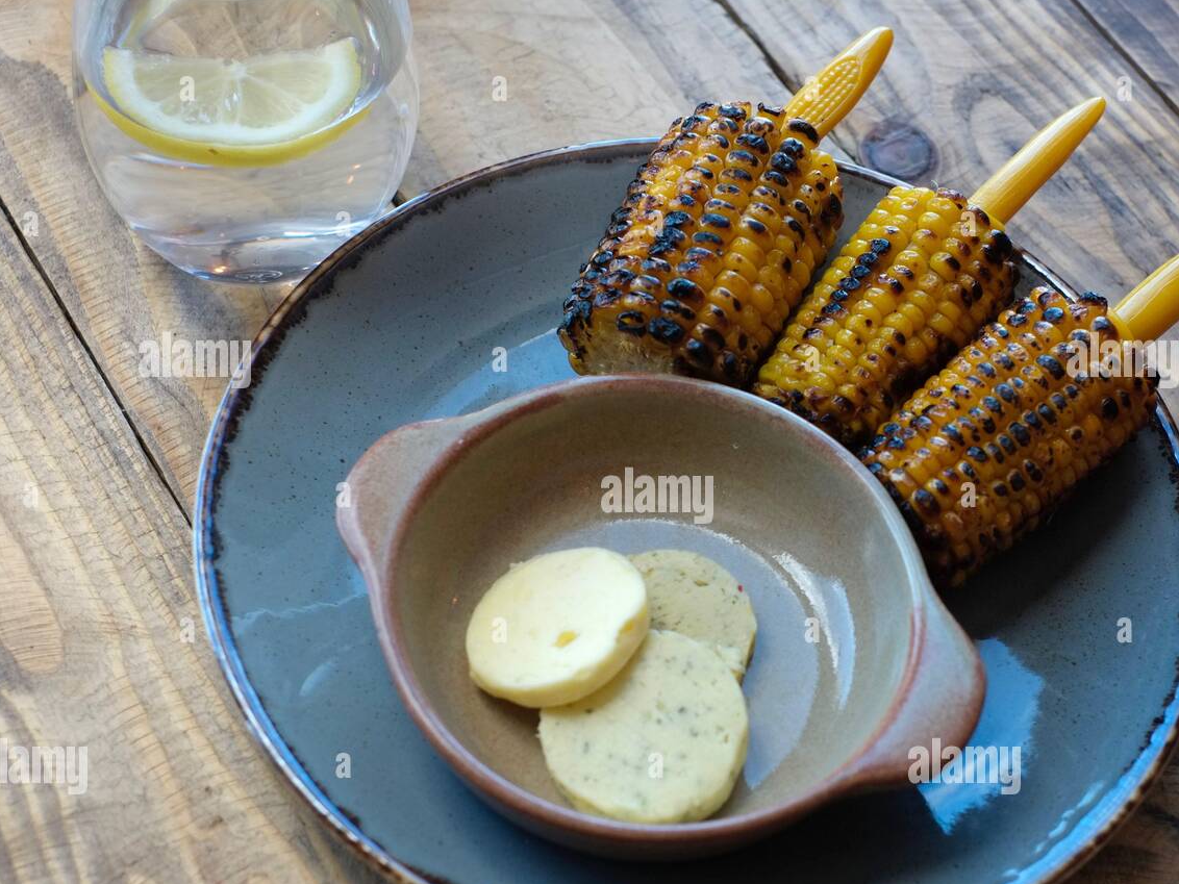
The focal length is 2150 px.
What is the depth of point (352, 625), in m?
0.544
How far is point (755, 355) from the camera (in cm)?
56.4
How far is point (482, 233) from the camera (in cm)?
60.4
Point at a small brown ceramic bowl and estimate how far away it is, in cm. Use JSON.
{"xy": [738, 515], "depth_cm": 57.2}
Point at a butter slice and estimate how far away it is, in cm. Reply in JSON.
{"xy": [653, 737], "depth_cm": 51.3}
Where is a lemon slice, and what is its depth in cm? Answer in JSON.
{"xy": [232, 101], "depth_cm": 58.1}
